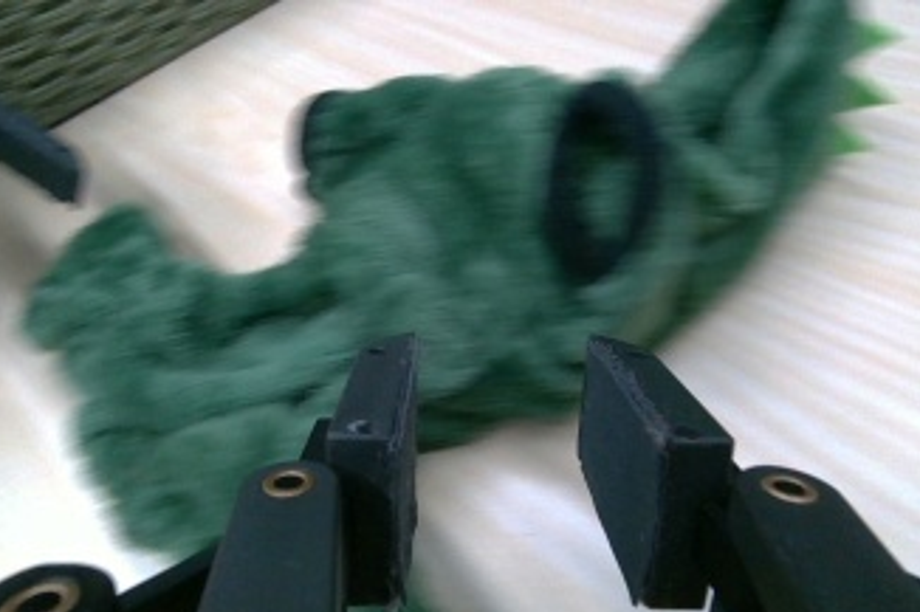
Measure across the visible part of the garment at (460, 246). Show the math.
Physical size ≈ 31.0 cm
Edge pixels: (78, 390), (871, 92)
Size in pixels = √((871 - 78)² + (390 - 92)²) = 847 px
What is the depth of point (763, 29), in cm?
20.1
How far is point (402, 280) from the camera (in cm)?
18.2
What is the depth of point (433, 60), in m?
0.312
